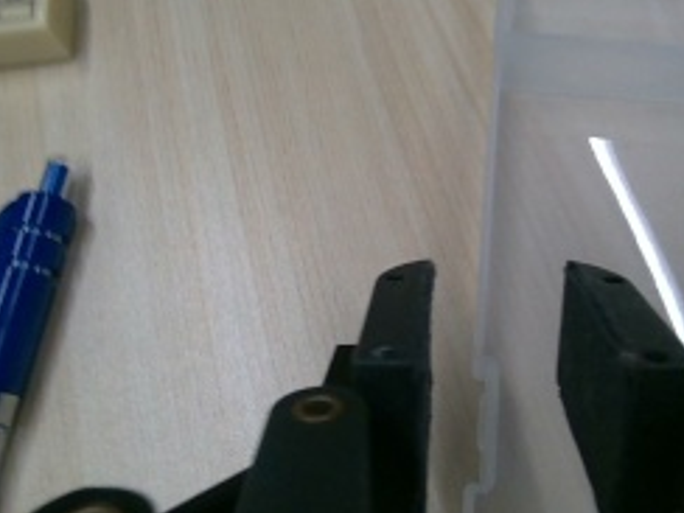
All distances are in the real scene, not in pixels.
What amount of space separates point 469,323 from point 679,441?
65mm

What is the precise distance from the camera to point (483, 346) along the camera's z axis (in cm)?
12.7

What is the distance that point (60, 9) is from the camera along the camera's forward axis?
165 millimetres

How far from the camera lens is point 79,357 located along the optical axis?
0.453 feet

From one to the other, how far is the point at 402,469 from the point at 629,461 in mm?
28

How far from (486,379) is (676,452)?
0.191 ft

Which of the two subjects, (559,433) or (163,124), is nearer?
(559,433)

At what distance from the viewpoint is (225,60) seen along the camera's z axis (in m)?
0.163

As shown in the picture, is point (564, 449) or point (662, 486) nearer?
point (662, 486)

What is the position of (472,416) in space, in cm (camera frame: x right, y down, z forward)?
(2.7, 3.3, 12.3)

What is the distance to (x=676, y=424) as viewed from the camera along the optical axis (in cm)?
6.7

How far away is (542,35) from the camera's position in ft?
0.508

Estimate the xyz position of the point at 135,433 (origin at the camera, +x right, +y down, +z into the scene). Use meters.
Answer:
(-0.041, 0.036, 0.131)

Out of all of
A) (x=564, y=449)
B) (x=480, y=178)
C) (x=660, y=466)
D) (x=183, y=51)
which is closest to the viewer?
(x=660, y=466)

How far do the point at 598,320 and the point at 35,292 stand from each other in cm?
11.3

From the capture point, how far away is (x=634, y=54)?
15.0cm

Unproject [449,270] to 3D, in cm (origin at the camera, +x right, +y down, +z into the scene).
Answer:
(2.4, 0.3, 13.5)

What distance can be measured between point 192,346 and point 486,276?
65 millimetres

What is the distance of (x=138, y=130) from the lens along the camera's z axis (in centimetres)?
15.8

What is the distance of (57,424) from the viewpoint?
133 millimetres

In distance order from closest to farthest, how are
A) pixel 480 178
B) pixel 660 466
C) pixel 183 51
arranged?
pixel 660 466 → pixel 480 178 → pixel 183 51

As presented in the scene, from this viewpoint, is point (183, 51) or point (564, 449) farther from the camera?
point (183, 51)

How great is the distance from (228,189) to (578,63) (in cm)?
9.4
